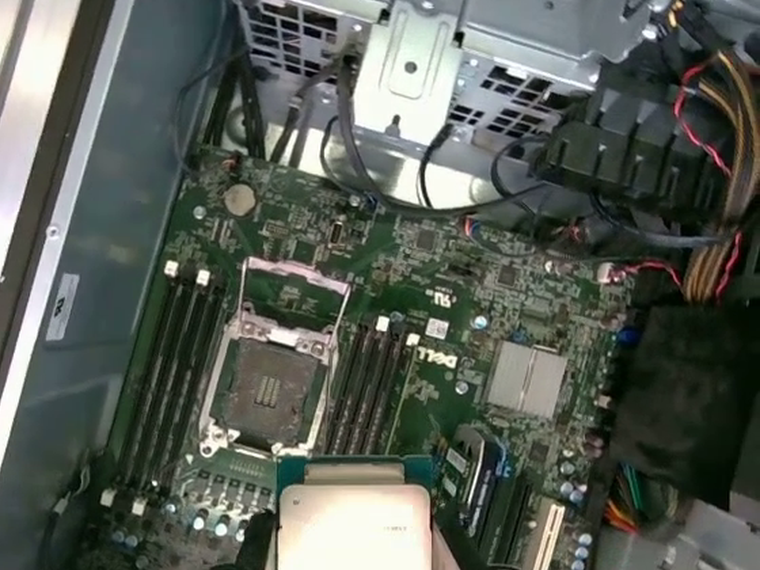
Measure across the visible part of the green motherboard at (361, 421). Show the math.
Real span ≈ 30.7 cm
Opposite edges: (132, 361), (586, 480)
Apparent span = √((586 − 132)² + (480 − 361)²) = 469 px
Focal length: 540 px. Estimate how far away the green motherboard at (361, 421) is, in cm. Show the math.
Distance from the camera = focal length × real span / apparent span = 540 × 30.7 / 469 = 35.3 cm
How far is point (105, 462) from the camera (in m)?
0.344
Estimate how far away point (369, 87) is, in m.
0.270
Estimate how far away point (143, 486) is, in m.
0.341
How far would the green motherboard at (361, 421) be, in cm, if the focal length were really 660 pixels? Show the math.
Distance from the camera = focal length × real span / apparent span = 660 × 30.7 / 469 = 43.2 cm
